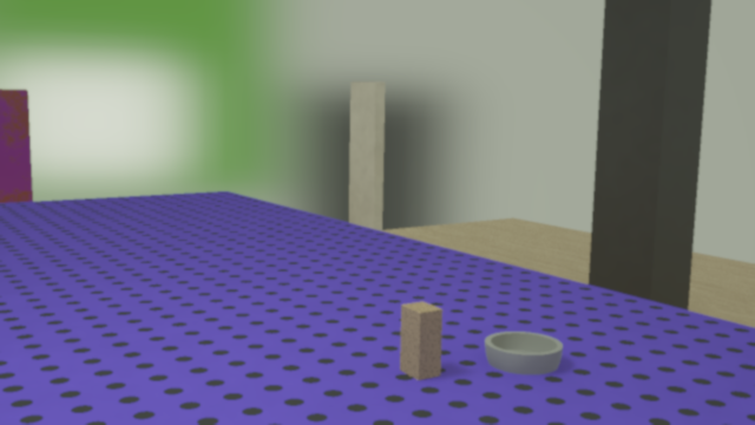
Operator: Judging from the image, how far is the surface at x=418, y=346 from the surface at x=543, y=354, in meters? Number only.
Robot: 0.110
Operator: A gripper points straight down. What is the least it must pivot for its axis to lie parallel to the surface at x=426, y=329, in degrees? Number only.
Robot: 0
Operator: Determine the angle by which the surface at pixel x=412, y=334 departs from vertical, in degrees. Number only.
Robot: 0
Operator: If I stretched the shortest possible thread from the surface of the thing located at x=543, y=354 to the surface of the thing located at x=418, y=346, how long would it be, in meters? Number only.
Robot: 0.052
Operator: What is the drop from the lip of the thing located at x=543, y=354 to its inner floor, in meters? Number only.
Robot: 0.016
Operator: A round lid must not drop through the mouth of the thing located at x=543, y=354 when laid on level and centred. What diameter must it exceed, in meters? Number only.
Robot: 0.059
